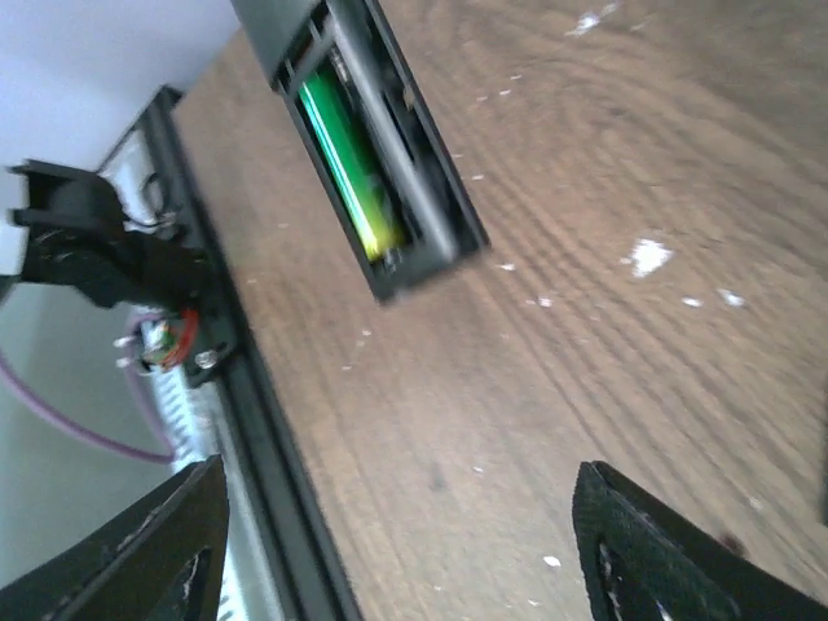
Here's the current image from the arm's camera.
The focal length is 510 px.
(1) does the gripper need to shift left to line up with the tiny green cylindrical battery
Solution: Yes
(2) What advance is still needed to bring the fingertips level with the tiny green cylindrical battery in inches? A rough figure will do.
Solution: 2
